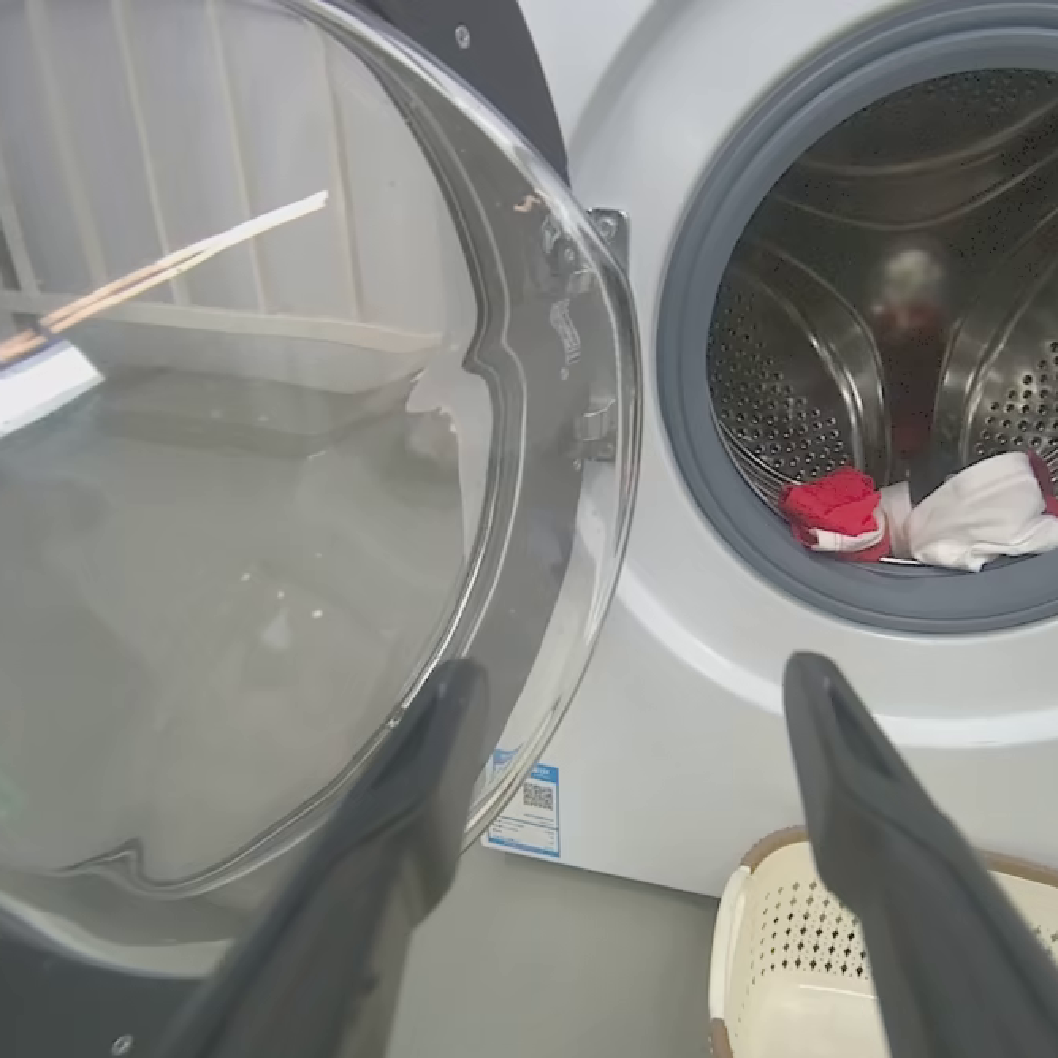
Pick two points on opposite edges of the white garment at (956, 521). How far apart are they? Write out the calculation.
Actual span ≈ 10.8 cm
Edge pixels: (890, 540), (1043, 497)
Span in the image = √((1043 - 890)² + (540 - 497)²) = 159 px
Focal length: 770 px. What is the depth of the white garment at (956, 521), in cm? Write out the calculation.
Depth = focal length · actual span / span in the image = 770 · 10.8 / 159 = 52.3 cm
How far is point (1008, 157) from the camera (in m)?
0.61
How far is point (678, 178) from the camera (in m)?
0.41
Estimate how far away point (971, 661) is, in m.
0.51
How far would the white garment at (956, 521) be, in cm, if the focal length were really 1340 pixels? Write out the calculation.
Depth = focal length · actual span / span in the image = 1340 · 10.8 / 159 = 91.0 cm
